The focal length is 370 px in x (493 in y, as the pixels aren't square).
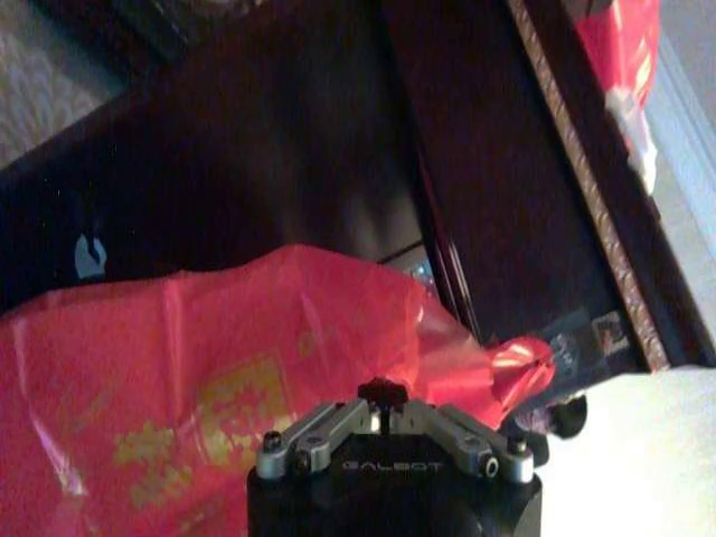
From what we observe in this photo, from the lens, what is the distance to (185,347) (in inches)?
11.97

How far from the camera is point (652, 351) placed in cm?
31.7

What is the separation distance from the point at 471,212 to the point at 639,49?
207 mm

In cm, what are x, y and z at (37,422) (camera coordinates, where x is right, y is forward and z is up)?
(-24.6, 27.4, -8.5)

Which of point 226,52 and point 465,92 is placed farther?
point 226,52

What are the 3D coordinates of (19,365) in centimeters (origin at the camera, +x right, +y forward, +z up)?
(-26.4, 27.9, -5.3)

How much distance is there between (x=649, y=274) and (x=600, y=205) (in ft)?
0.20

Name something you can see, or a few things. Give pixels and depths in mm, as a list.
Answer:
- bag (224, 337): 312 mm

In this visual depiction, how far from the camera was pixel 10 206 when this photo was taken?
51.1 centimetres

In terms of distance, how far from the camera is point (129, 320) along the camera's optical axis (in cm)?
30.8

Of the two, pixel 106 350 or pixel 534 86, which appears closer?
pixel 106 350

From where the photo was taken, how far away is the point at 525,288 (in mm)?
358

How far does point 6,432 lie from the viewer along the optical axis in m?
0.27

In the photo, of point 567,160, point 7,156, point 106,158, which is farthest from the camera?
point 7,156

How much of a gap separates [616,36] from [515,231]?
6.21 inches

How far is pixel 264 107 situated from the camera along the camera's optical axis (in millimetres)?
512

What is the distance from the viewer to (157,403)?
0.29 metres

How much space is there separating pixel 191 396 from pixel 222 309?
0.199 ft
